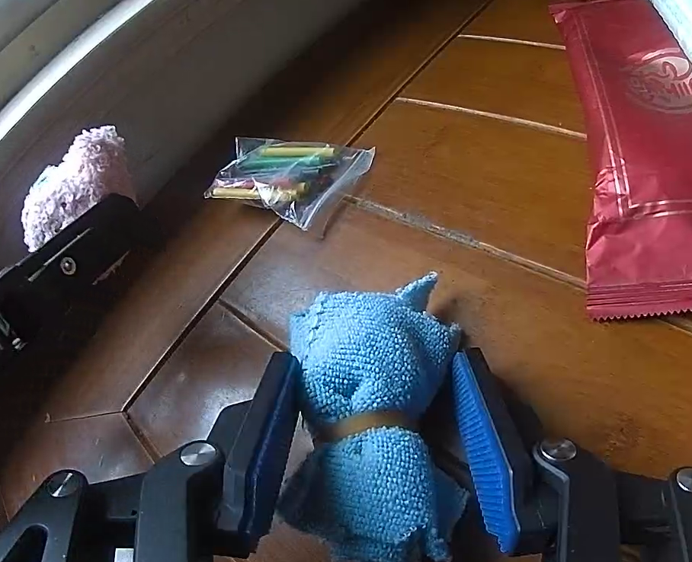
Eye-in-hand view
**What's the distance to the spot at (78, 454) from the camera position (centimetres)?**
16.9 centimetres from the camera.

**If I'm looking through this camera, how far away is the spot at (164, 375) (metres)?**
The spot at (164, 375) sits about 0.175 metres away.

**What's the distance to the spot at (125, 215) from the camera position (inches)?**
It's roughly 5.5 inches from the lens.

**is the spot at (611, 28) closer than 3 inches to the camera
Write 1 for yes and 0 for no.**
0

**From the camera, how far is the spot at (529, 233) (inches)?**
The spot at (529, 233) sits about 5.7 inches away.

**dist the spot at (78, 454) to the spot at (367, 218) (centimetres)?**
About 15.9 centimetres apart.

